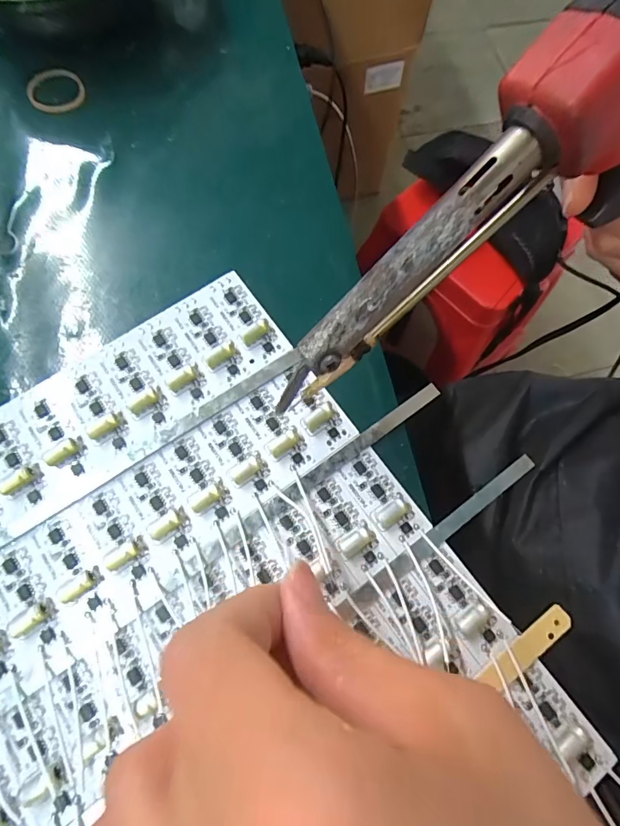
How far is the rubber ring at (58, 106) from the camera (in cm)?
23.3
